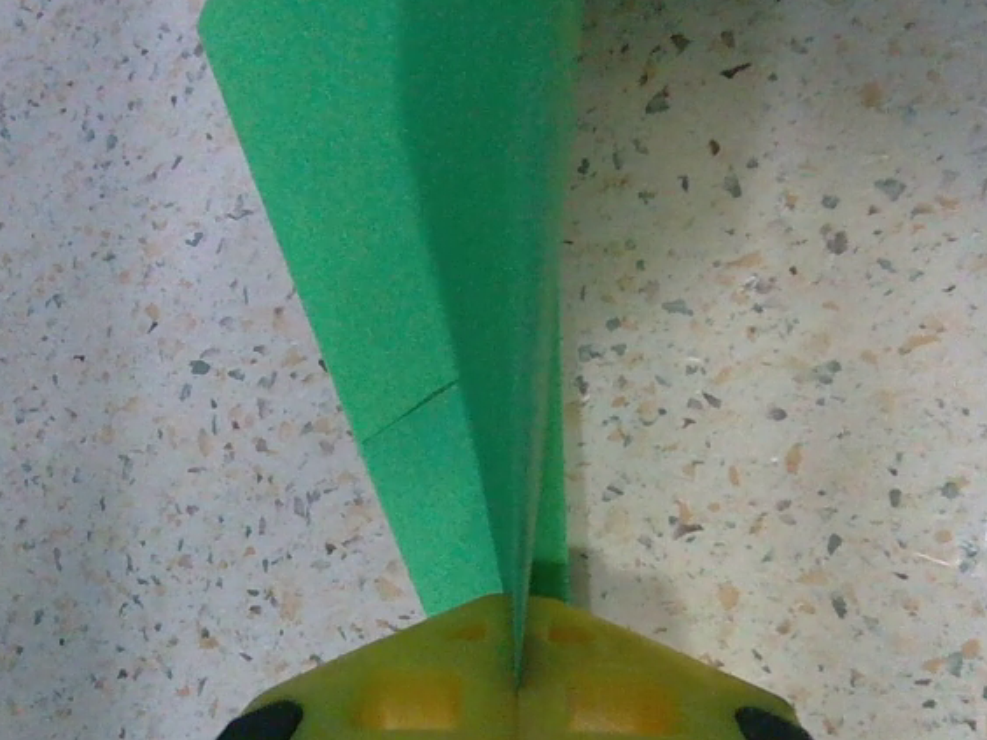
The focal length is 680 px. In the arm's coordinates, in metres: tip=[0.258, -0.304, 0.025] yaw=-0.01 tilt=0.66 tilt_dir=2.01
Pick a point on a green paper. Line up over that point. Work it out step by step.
Green paper: pixel (396, 97)
Where the gripper would land: (545, 615)
Error right in the picture ≈ -0.023 m
Error up in the picture ≈ 0.084 m
Picture right, in the arm's axes = (cos(yaw), sin(yaw)) = (cos(-0.01), sin(-0.01)) = (1.000, -0.010)
Picture up, in the arm's axes = (-sin(yaw), cos(yaw)) = (0.010, 1.000)
Move = error right × picture right + error up × picture up = -0.023 × (1.000, -0.010) + 0.084 × (0.010, 1.000) = (-0.022, 0.084) m
Goal = tip + move = (0.258, -0.304) + (-0.022, 0.084) = (0.236, -0.220) m
Length of the move = √((-0.022)² + 0.084²) = 0.087 m
Lined up before the move (within 0.02 m)? 0.087 ≥ 0.02, so no
